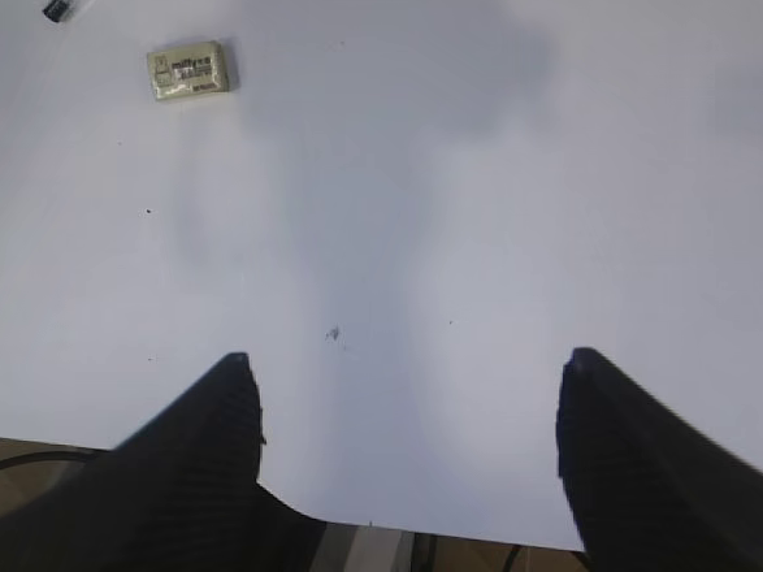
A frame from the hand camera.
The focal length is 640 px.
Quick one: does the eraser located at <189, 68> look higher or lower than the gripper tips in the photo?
Higher

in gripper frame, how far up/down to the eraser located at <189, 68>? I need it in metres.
Up by 0.023 m

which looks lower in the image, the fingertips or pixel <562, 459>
Pixel <562, 459>

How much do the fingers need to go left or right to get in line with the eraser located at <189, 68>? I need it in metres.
Left by 0.093 m

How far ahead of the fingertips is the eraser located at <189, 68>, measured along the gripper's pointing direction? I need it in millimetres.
196 mm

